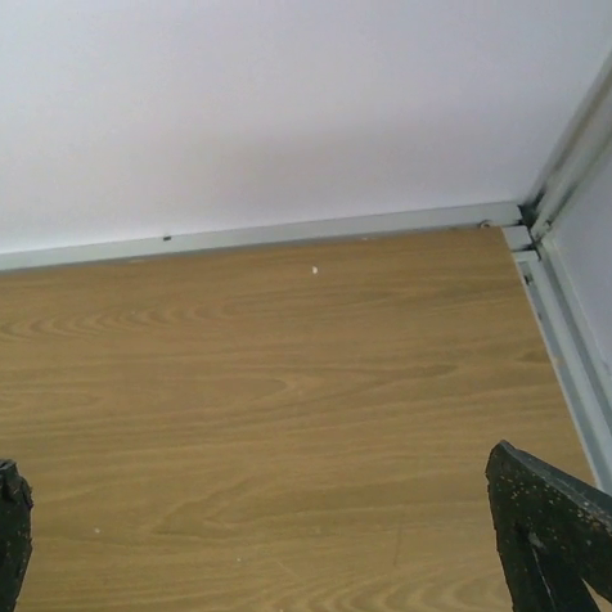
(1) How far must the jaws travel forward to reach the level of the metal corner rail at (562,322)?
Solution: ~12.2 in.
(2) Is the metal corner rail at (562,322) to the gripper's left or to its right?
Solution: Right.
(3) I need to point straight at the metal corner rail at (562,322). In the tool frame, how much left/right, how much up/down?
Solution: 10.4 in right, 5.0 in down.
